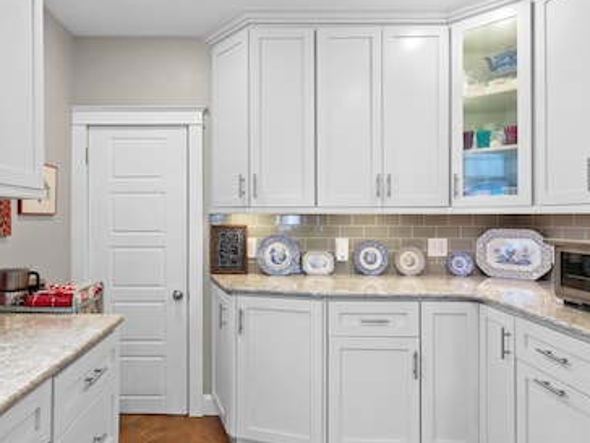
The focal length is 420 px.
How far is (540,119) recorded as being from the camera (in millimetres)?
2372

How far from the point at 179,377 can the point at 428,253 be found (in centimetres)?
191

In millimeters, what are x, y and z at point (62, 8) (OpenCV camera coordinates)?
(-1438, -1307, 2417)

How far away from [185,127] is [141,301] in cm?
126

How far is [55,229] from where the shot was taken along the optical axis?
8.44ft

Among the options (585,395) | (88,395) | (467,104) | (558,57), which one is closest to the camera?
(88,395)

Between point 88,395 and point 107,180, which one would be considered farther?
point 107,180

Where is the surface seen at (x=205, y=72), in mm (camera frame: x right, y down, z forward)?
(-658, -1064, 2935)

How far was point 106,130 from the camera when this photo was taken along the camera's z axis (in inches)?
112

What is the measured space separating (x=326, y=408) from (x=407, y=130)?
5.51 feet

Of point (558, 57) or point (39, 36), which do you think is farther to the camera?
point (558, 57)

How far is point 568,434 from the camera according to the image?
1.76 metres

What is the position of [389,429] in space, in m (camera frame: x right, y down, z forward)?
(0.48, 1.09, 2.34)

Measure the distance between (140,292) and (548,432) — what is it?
7.74 feet

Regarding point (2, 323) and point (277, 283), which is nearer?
point (2, 323)

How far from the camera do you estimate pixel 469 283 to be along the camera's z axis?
8.80 ft

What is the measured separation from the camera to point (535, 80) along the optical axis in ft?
7.91

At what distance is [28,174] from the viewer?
5.18ft

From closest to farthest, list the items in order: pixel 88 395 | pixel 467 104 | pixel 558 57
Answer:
pixel 88 395 → pixel 558 57 → pixel 467 104

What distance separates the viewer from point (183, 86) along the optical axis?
292 centimetres

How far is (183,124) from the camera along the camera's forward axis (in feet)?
9.50

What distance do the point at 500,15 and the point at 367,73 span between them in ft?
2.52

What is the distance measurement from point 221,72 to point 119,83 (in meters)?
0.75
